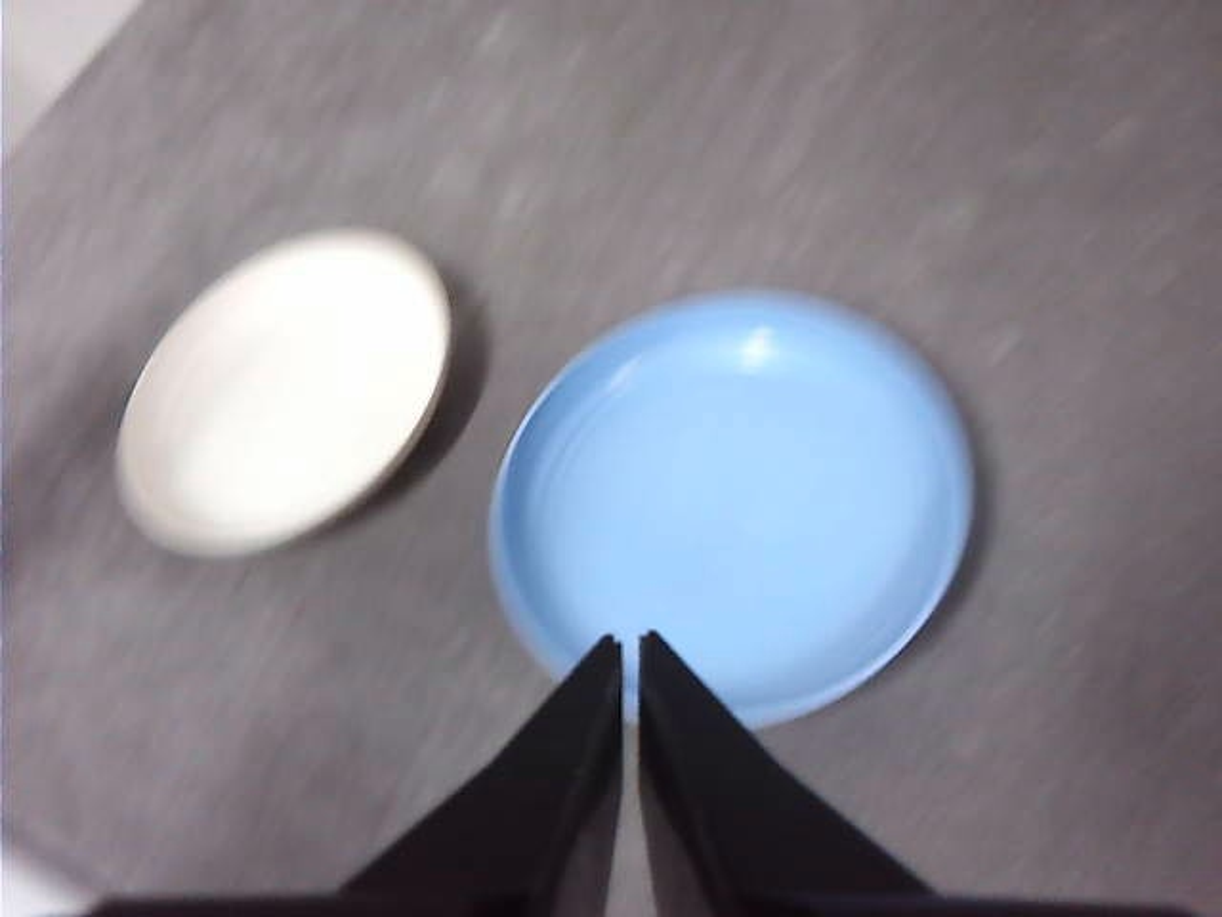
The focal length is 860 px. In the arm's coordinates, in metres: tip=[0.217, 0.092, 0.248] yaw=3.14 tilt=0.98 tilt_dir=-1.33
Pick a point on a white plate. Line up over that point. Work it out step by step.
White plate: pixel (287, 392)
Spot straight below the gripper: (845, 871)
Gap right in the image ≈ -0.274 m
Gap up in the image ≈ 0.253 m
Image right, in the arm's axes = (cos(yaw), sin(yaw)) = (cos(3.14), sin(3.14)) = (-1.000, 0.002)
Image up, in the arm's axes = (-sin(yaw), cos(yaw)) = (-0.002, -1.000)
Move = gap right × image right + gap up × image up = -0.274 × (-1.000, 0.002) + 0.253 × (-0.002, -1.000) = (0.273, -0.254) m
Target = tip + move = (0.217, 0.092) + (0.273, -0.254) = (0.490, -0.162) m
Distance to move = √(0.273² + (-0.254)²) = 0.373 m
Lined up to begin with (within 0.02 m)? 0.373 ≥ 0.02, so no
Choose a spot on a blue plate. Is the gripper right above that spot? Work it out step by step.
Blue plate: pixel (739, 478)
Spot straight below the gripper: (845, 871)
Gap right in the image ≈ -0.023 m
Gap up in the image ≈ 0.158 m
Image right, in the arm's axes = (cos(yaw), sin(yaw)) = (cos(3.14), sin(3.14)) = (-1.000, 0.002)
Image up, in the arm's axes = (-sin(yaw), cos(yaw)) = (-0.002, -1.000)
Move = gap right × image right + gap up × image up = -0.023 × (-1.000, 0.002) + 0.158 × (-0.002, -1.000) = (0.023, -0.158) m
Target = tip + move = (0.217, 0.092) + (0.023, -0.158) = (0.240, -0.066) m
Distance to move = √(0.023² + (-0.158)²) = 0.160 m
Lined up (within 0.02 m)? 0.160 ≥ 0.02, so no
